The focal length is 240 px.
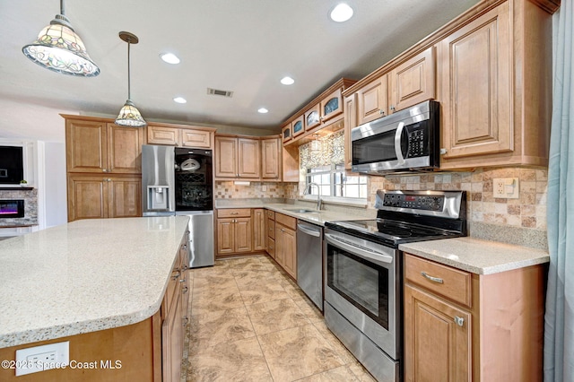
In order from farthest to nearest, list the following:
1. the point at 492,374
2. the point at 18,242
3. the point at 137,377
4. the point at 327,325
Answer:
the point at 327,325, the point at 18,242, the point at 492,374, the point at 137,377

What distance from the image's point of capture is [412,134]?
1.62 metres

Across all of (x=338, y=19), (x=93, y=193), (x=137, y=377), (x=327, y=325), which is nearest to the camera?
(x=137, y=377)

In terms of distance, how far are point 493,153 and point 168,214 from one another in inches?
142

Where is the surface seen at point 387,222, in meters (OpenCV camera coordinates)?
(0.86, 0.27, 2.08)

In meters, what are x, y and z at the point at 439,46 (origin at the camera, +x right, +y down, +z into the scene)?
(0.95, -0.90, 1.50)

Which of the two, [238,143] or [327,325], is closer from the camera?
[327,325]

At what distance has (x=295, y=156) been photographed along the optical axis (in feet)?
13.9

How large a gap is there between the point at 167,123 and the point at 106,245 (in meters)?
3.08

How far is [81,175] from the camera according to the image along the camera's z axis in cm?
335

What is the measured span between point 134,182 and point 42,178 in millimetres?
4440

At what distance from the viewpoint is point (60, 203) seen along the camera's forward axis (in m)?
6.25

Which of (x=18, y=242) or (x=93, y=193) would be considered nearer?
(x=18, y=242)

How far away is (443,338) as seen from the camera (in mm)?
1179

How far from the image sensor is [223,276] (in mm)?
3344

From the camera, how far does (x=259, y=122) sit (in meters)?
4.41

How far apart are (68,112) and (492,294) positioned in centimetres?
532

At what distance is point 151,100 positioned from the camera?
10.8 feet

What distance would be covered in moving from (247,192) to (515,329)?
405 cm

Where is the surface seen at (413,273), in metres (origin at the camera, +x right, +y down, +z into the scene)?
(0.69, 0.46, 1.33)

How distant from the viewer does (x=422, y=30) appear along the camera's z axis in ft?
6.10

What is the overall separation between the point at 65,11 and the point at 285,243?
2.90 metres
